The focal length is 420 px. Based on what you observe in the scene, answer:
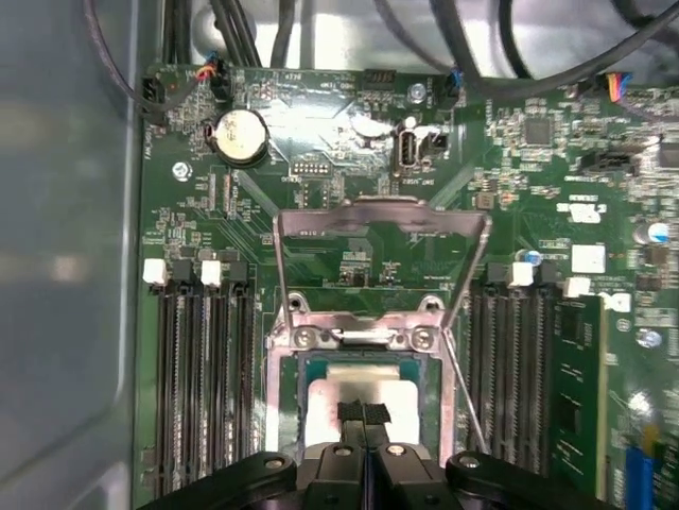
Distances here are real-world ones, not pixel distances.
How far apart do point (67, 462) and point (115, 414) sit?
0.029m

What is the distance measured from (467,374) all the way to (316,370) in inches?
2.44

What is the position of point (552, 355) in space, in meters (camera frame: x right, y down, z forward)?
(0.086, 0.039, 0.169)

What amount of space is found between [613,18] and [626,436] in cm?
18.7

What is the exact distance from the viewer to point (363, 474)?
0.105 metres

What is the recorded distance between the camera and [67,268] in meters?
0.127

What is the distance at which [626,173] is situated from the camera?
0.178 metres

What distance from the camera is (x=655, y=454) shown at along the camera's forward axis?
16.3 cm

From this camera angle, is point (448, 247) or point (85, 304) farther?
point (448, 247)

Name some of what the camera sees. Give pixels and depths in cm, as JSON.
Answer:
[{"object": "open socket", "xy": [284, 425], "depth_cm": 16.9}, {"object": "motherboard", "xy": [318, 117], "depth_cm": 17.3}, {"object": "green stick", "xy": [572, 373], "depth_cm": 15.6}]

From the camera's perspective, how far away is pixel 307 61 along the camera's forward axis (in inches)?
7.39

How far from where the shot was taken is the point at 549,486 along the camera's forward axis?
0.093m

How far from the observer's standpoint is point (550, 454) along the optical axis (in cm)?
16.9

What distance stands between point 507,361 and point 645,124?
0.387 ft

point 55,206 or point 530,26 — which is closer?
point 55,206

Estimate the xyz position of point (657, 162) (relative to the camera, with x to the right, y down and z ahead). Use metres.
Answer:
(0.137, -0.042, 0.178)

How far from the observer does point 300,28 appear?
188 mm
